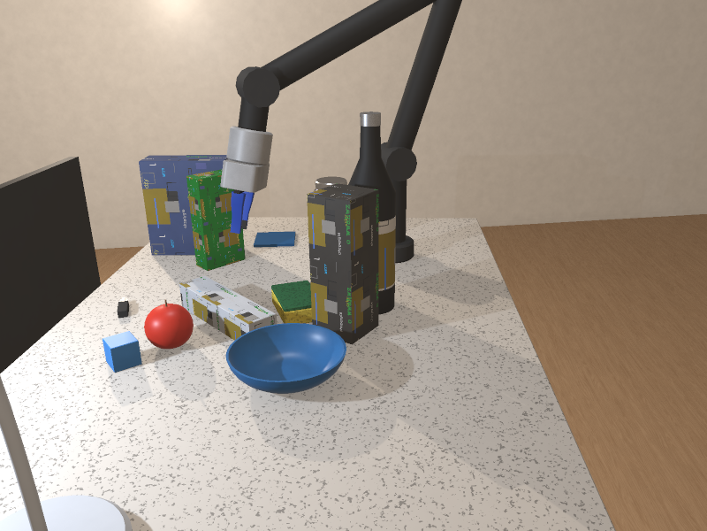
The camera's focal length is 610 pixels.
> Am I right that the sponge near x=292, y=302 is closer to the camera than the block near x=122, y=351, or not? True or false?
false
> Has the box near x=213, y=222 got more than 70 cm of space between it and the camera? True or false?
true
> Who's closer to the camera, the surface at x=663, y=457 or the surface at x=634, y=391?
the surface at x=663, y=457
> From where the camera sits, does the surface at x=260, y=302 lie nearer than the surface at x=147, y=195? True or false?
true
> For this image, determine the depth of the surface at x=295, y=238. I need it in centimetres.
about 129.8 cm
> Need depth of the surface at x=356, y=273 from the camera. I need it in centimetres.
about 82.9 cm
